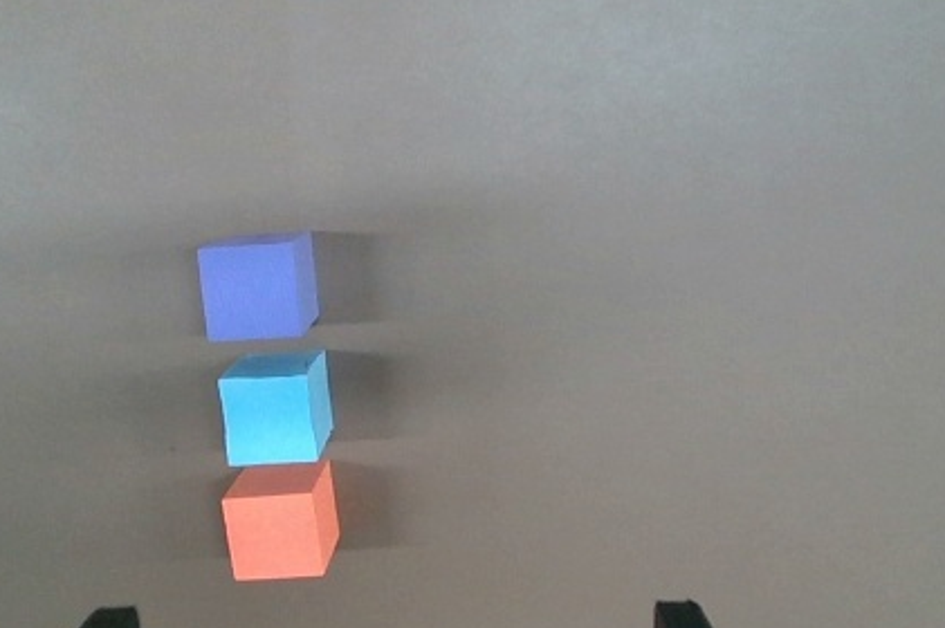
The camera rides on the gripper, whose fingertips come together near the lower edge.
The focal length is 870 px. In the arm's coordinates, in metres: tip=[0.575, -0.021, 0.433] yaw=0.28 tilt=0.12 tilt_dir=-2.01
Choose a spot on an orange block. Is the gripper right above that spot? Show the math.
Orange block: pixel (281, 523)
Spot straight below the gripper: (483, 259)
Error right in the image ≈ -0.133 m
Error up in the image ≈ -0.168 m
Image right, in the arm's axes = (cos(yaw), sin(yaw)) = (cos(0.28), sin(0.28)) = (0.961, 0.276)
Image up, in the arm's axes = (-sin(yaw), cos(yaw)) = (-0.276, 0.961)
Move = error right · image right + error up · image up = -0.133 · (0.961, 0.276) + (-0.168) · (-0.276, 0.961) = (-0.081, -0.198) m
Goal = tip + move = (0.575, -0.021) + (-0.081, -0.198) = (0.494, -0.219) m
Distance to move = √((-0.081)² + (-0.198)²) = 0.214 m
Lined up (within 0.02 m)? 0.214 ≥ 0.02, so no
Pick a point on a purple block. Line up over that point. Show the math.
Purple block: pixel (259, 288)
Spot straight below the gripper: (483, 259)
Error right in the image ≈ -0.138 m
Error up in the image ≈ -0.008 m
Image right, in the arm's axes = (cos(yaw), sin(yaw)) = (cos(0.28), sin(0.28)) = (0.961, 0.276)
Image up, in the arm's axes = (-sin(yaw), cos(yaw)) = (-0.276, 0.961)
Move = error right · image right + error up · image up = -0.138 · (0.961, 0.276) + (-0.008) · (-0.276, 0.961) = (-0.130, -0.046) m
Goal = tip + move = (0.575, -0.021) + (-0.130, -0.046) = (0.445, -0.067) m
Distance to move = √((-0.130)² + (-0.046)²) = 0.138 m
Already lined up (within 0.02 m)? 0.138 ≥ 0.02, so no
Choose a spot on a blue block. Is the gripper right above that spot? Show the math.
Blue block: pixel (277, 411)
Spot straight below the gripper: (483, 259)
Error right in the image ≈ -0.131 m
Error up in the image ≈ -0.088 m
Image right, in the arm's axes = (cos(yaw), sin(yaw)) = (cos(0.28), sin(0.28)) = (0.961, 0.276)
Image up, in the arm's axes = (-sin(yaw), cos(yaw)) = (-0.276, 0.961)
Move = error right · image right + error up · image up = -0.131 · (0.961, 0.276) + (-0.088) · (-0.276, 0.961) = (-0.102, -0.121) m
Goal = tip + move = (0.575, -0.021) + (-0.102, -0.121) = (0.473, -0.142) m
Distance to move = √((-0.102)² + (-0.121)²) = 0.158 m
Lined up (within 0.02 m)? 0.158 ≥ 0.02, so no
